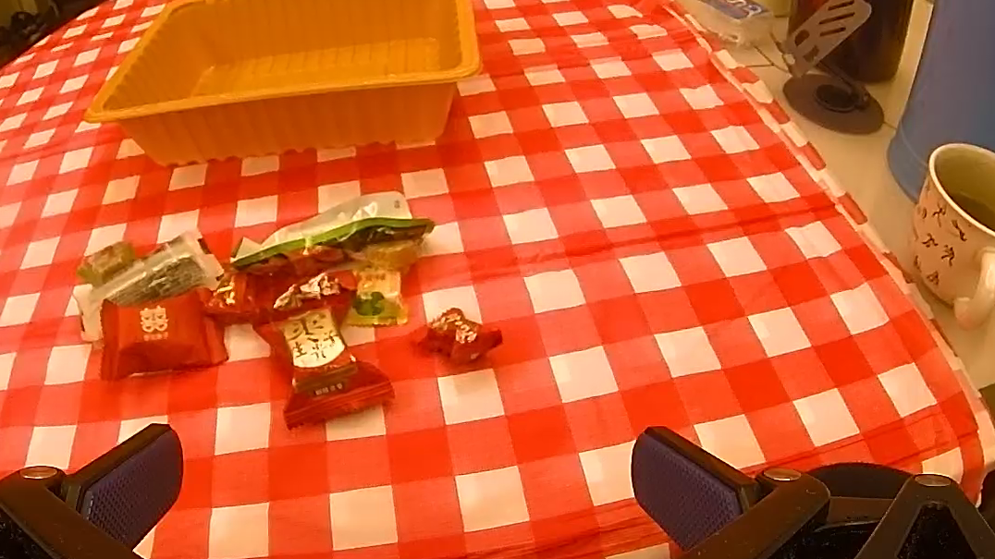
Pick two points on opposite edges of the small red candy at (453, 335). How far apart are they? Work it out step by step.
Actual span ≈ 3.2 cm
Edges: (429, 322), (487, 353)
Span in the image = √((487 - 429)² + (353 - 322)²) = 66 px
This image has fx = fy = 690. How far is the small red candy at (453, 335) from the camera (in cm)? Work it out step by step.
Distance = focal length · actual span / span in the image = 690 · 3.2 / 66 = 33.5 cm
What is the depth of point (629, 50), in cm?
53.6
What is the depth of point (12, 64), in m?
0.708
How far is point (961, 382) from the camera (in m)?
0.272
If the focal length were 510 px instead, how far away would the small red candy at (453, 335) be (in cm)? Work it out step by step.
Distance = focal length · actual span / span in the image = 510 · 3.2 / 66 = 24.7 cm
